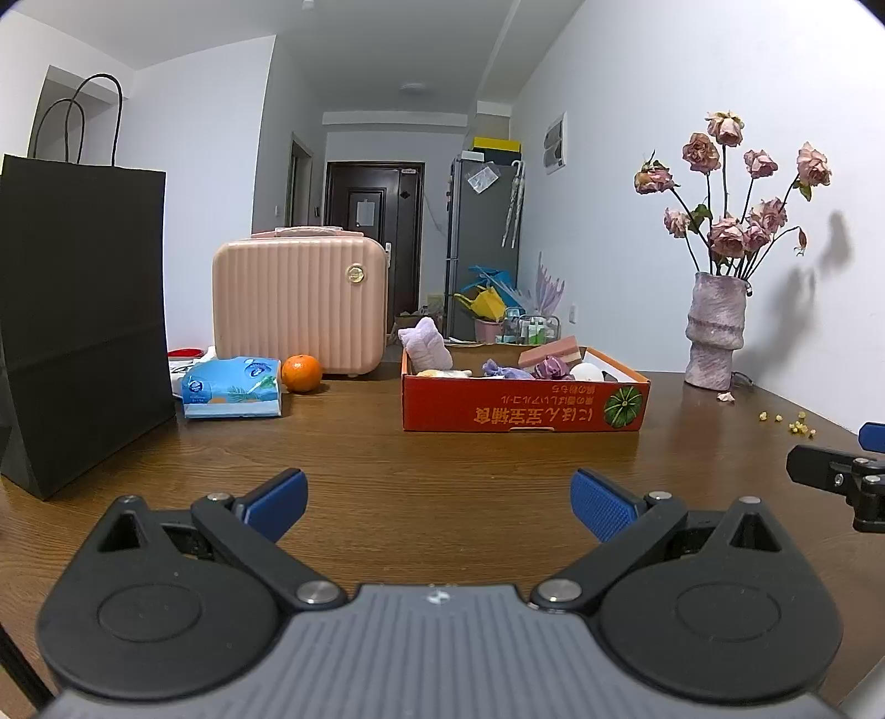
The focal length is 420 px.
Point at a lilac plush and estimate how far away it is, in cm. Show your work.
Position in the image: (425, 346)
Endpoints: (407, 355), (443, 340)
Apparent size = √((443 − 407)² + (355 − 340)²) = 39 px
Real size ≈ 5.3 cm
Distance from the camera = focal length × real size ÷ apparent size = 420 × 5.3 ÷ 39 = 57.1 cm
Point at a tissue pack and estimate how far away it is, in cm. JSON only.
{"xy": [233, 387], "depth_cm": 48.0}
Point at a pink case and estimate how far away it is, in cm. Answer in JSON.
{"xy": [299, 305], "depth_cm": 64.6}
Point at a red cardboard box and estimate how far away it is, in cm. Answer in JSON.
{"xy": [520, 410], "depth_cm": 49.9}
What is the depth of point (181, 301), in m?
2.629
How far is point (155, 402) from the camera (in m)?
0.436
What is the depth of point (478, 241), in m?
3.164
